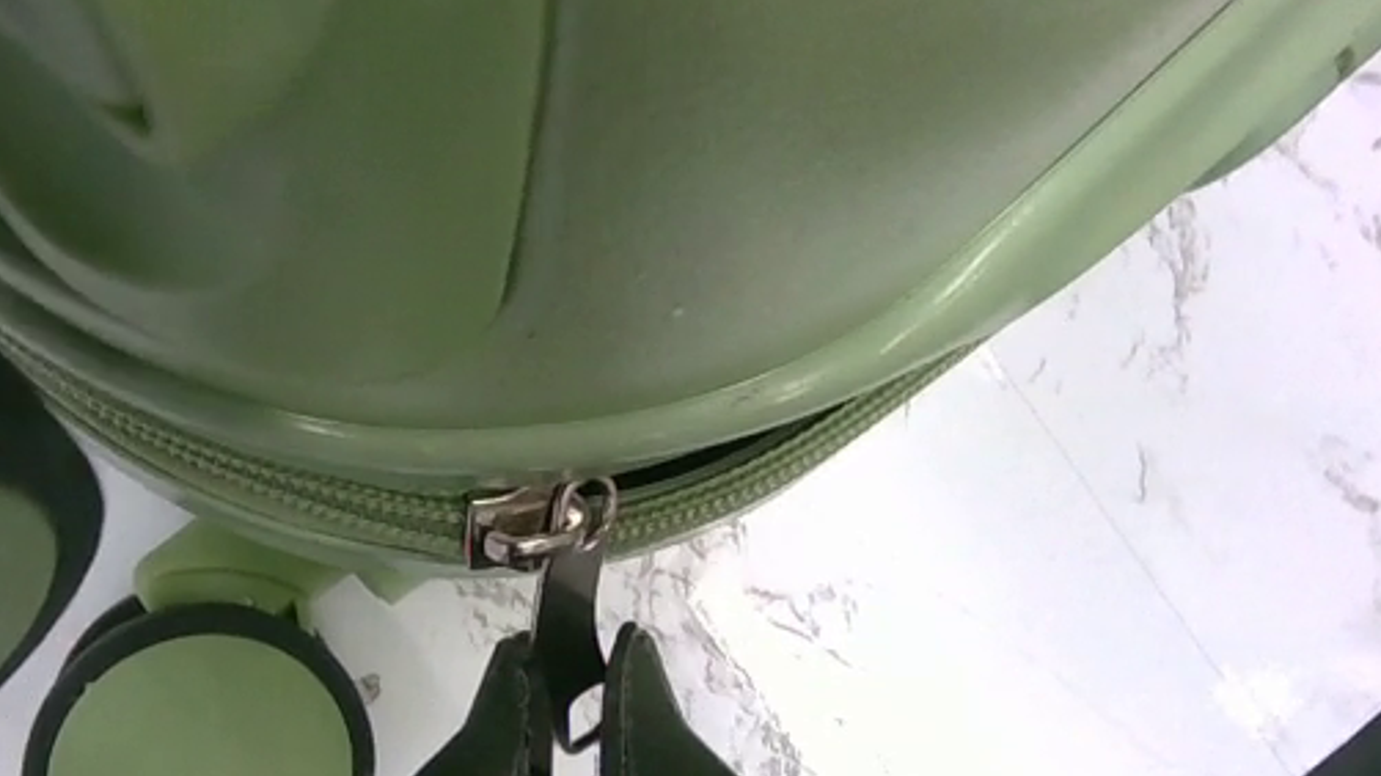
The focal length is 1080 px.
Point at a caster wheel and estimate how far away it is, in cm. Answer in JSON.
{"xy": [202, 727], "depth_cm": 18.8}
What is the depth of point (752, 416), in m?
0.113
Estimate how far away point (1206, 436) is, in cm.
26.3
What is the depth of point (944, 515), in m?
0.251
